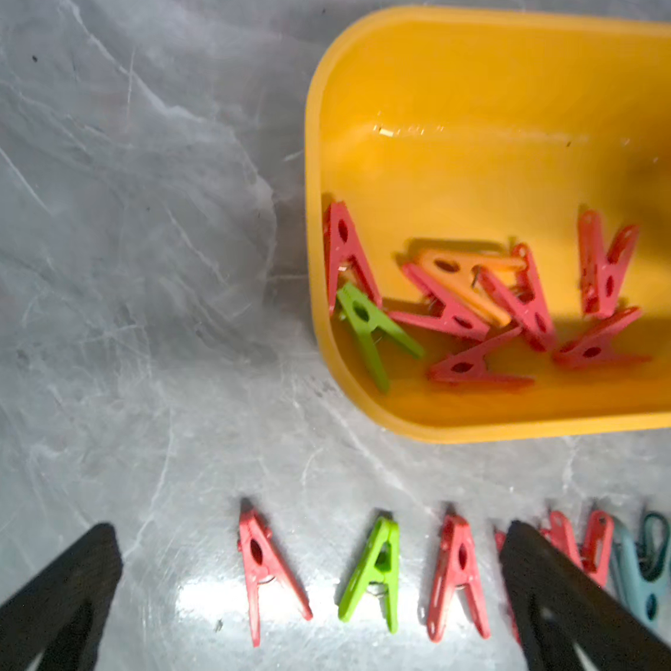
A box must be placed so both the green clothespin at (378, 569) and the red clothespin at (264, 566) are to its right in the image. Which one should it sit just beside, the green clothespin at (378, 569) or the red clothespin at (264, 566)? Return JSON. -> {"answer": "the red clothespin"}
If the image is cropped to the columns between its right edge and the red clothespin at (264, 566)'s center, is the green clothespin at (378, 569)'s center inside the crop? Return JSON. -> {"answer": "yes"}
